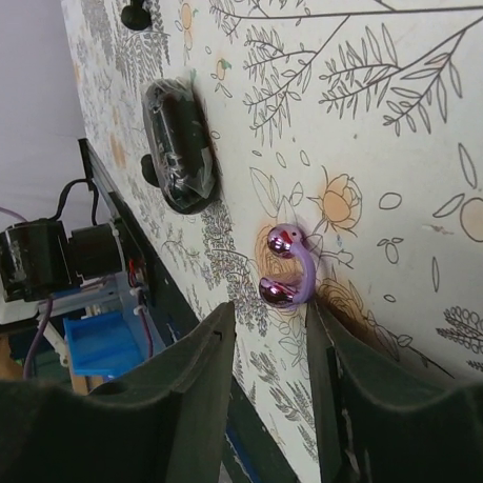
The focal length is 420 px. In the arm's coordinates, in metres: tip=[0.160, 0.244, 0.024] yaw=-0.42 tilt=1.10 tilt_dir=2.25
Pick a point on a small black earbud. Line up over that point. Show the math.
Small black earbud: pixel (135, 16)
Going straight down, the gripper lands at: (288, 304)
Gap right in the picture ≈ -0.166 m
Gap up in the picture ≈ 0.103 m
Picture right, in the arm's axes = (cos(yaw), sin(yaw)) = (cos(-0.42), sin(-0.42)) = (0.913, -0.408)
Picture up, in the arm's axes = (-sin(yaw), cos(yaw)) = (0.408, 0.913)
Move = gap right · picture right + gap up · picture up = -0.166 · (0.913, -0.408) + 0.103 · (0.408, 0.913) = (-0.110, 0.162) m
Goal = tip + move = (0.160, 0.244) + (-0.110, 0.162) = (0.050, 0.406) m
Length of the move = √((-0.110)² + 0.162²) = 0.196 m
Lined up before moving (within 0.02 m)? 0.196 ≥ 0.02, so no
